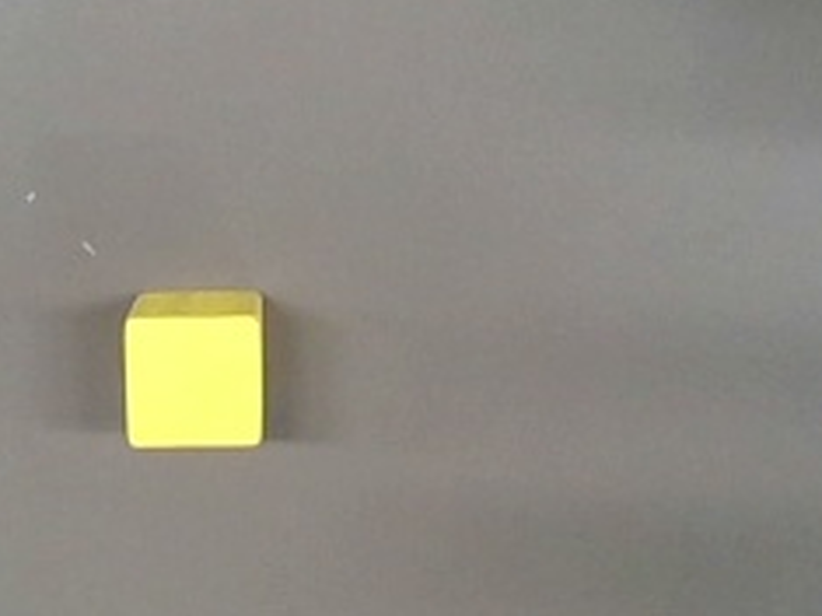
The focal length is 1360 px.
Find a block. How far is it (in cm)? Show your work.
Pixel: (194, 365)
Endpoints: (194, 292), (194, 449)
Size in pixels = 449 - 292 = 157 px
True size ≈ 6.0 cm
Distance from the camera = focal length * true size / size in pixels = 1360 * 6.0 / 157 = 52.0 cm
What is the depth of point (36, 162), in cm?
53.4
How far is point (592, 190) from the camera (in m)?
0.533
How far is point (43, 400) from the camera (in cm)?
55.3
